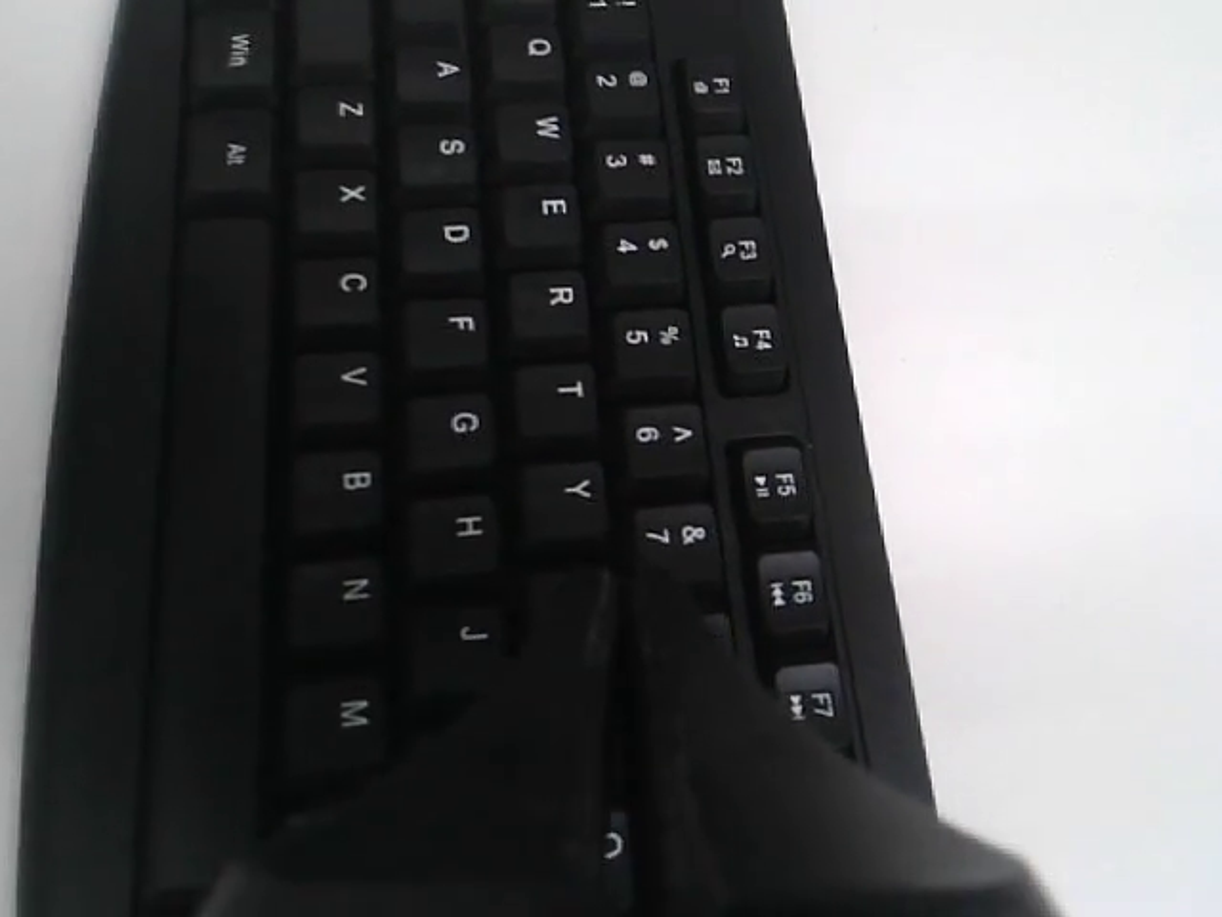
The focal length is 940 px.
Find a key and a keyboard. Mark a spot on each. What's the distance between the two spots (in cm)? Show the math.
Key: pixel (337, 600), depth: about 15.4 cm
Keyboard: pixel (455, 316), depth: about 17.3 cm
Offset across the image: about 5.1 cm
Depth offset = 17.3 - 15.4 = 1.9 cm
Straight-line distance = sqrt(offset across the image^2 + depth offset^2) = sqrt(5.1^2 + 1.9^2) = 5.4 cm
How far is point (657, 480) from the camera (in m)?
0.166
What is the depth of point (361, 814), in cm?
6.2
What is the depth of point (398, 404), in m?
0.168
